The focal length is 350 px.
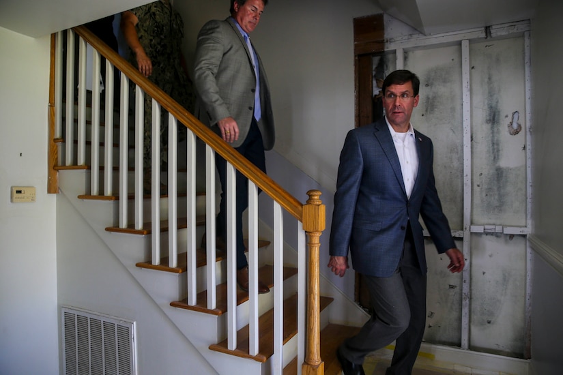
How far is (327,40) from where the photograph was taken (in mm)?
2502

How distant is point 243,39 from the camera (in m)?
1.88

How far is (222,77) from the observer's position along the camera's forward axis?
1827 millimetres

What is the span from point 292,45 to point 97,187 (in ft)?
5.52

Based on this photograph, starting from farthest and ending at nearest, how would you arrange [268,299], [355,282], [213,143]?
[355,282] → [268,299] → [213,143]

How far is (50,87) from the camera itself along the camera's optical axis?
2072 mm

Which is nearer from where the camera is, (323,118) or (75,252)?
(75,252)

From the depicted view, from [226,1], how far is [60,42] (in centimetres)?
135

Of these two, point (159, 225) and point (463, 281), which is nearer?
point (159, 225)

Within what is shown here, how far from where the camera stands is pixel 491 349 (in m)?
2.18

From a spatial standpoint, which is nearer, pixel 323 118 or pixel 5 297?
pixel 5 297

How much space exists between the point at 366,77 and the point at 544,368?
1941 millimetres

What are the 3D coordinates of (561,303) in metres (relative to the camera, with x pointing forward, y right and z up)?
(1.51, 1.22, -0.51)

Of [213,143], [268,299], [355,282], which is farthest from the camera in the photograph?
[355,282]

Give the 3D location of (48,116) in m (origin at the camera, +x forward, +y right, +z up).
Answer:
(2.07, -1.39, 0.43)

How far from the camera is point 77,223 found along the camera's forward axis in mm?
2066

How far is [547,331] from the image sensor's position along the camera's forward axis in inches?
67.6

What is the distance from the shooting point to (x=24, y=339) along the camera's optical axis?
1.97 meters

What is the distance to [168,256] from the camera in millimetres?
1807

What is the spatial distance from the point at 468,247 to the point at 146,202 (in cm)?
202

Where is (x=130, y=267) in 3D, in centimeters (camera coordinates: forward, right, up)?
(188, -82, -43)

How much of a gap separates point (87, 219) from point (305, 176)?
143 cm

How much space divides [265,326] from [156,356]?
606mm
